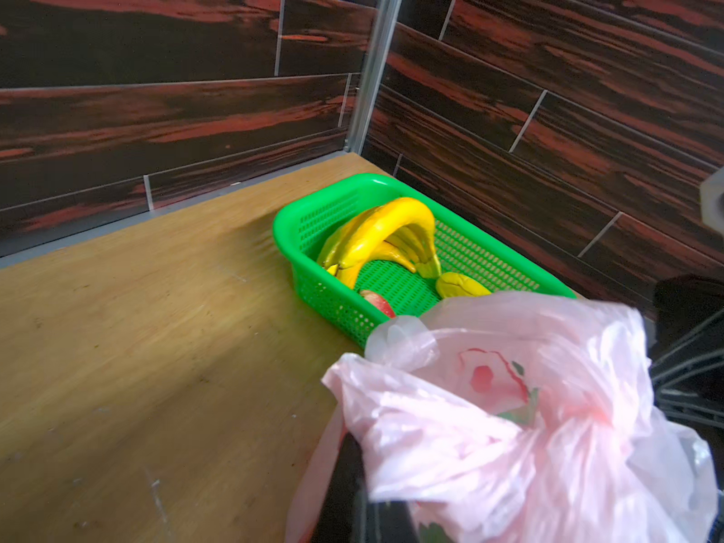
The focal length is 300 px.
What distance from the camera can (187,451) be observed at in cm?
25.8

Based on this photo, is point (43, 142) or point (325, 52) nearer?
point (43, 142)

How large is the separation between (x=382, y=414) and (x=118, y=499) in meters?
0.269

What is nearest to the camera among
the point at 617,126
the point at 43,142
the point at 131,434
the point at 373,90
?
the point at 131,434

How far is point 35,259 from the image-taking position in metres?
0.340

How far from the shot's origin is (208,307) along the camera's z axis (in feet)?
1.176

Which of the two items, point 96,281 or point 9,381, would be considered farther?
point 96,281

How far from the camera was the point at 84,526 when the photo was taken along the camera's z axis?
0.213 metres

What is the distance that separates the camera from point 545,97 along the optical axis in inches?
21.62

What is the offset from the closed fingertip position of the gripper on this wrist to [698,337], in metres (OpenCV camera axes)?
(0.185, -0.019, 0.072)

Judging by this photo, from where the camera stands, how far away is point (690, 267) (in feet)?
1.746

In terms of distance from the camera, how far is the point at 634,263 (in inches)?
22.55

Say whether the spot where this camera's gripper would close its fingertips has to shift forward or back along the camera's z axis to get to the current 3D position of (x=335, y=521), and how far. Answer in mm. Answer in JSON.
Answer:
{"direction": "back", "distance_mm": 33}

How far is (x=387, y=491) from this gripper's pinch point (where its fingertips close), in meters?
0.026

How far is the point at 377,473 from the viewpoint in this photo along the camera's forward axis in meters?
0.073

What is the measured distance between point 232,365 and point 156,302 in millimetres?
117

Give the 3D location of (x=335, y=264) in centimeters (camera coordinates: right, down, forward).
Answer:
(-3.0, -0.7, 35.0)

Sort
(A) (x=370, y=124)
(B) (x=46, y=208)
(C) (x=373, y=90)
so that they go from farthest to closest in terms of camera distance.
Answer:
1. (A) (x=370, y=124)
2. (C) (x=373, y=90)
3. (B) (x=46, y=208)

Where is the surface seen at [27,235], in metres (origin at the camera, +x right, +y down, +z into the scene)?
(-0.388, -0.039, 0.354)

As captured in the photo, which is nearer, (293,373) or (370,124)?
(293,373)

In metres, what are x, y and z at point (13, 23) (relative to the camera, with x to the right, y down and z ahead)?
(-0.297, -0.197, 0.264)

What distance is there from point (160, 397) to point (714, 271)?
32.55 inches

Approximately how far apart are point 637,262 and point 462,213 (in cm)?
33.6

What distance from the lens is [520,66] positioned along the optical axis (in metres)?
0.552

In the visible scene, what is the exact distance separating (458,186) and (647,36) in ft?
1.141

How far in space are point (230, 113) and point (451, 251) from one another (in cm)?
39.8

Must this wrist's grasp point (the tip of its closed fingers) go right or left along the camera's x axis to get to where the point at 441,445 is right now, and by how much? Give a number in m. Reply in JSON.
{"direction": "right", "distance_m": 0.022}
